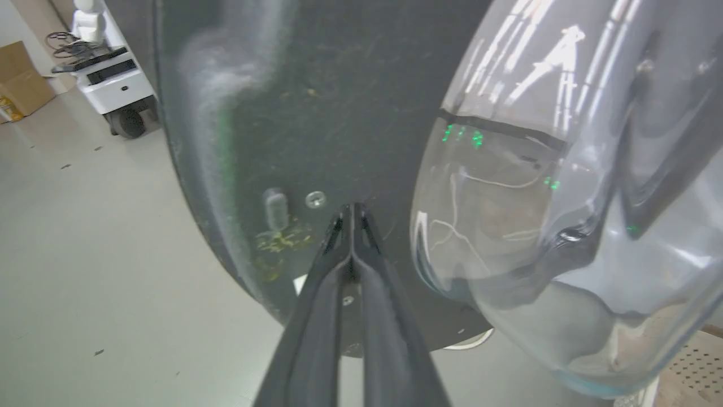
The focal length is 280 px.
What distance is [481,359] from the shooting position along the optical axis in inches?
20.28

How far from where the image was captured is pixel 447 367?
1.708 ft

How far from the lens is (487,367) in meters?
0.502

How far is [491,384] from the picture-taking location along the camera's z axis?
0.482 m

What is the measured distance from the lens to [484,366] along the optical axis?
1.656 feet
